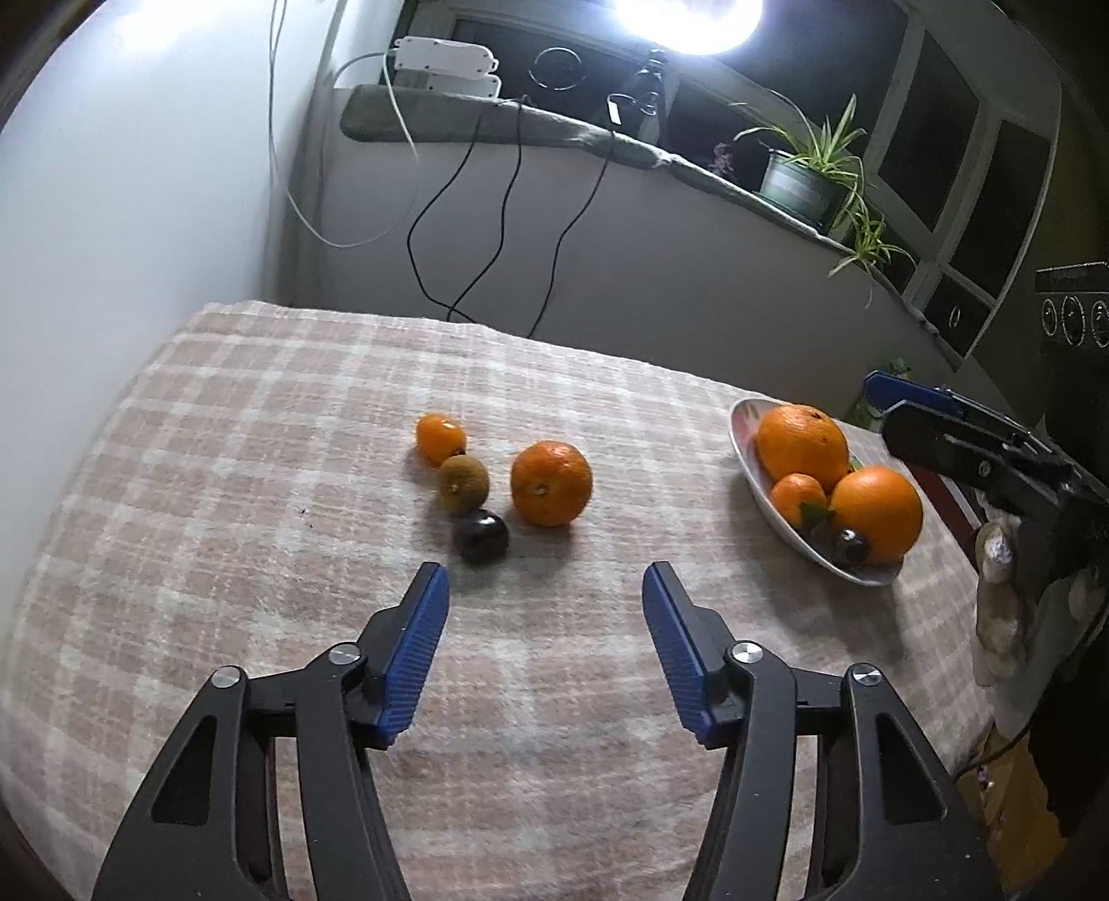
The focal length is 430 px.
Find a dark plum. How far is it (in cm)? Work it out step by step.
Position in the image: (481, 535)
Endpoints: (468, 512), (493, 562)
Span in the image = √((493 − 468)² + (562 − 512)²) = 56 px
Real span ≈ 2.4 cm
Distance from the camera = focal length × real span ÷ span in the image = 430 × 2.4 ÷ 56 = 18.4 cm
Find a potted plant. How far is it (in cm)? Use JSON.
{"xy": [804, 181], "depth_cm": 51.9}
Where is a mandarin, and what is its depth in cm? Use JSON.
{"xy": [552, 484], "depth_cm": 18.8}
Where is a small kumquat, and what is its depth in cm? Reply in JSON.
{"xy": [440, 438], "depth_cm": 20.8}
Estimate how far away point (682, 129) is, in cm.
97.1
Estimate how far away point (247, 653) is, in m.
0.117
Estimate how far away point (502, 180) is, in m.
0.451
